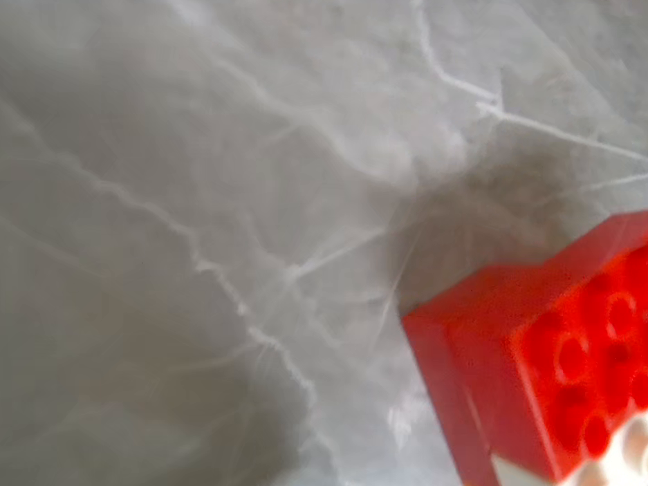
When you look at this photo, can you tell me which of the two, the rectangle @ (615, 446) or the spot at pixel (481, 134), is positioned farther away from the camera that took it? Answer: The spot at pixel (481, 134)
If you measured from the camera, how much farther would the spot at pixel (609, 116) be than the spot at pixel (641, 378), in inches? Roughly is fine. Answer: 2 in
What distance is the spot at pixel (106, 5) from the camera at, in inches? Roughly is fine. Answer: 4 in
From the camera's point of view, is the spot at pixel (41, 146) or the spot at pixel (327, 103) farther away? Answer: The spot at pixel (327, 103)
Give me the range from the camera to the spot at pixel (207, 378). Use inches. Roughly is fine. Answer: 4 in
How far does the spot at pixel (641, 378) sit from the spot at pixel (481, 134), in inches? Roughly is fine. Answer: 3 in
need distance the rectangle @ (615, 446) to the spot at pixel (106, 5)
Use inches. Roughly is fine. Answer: 5 in
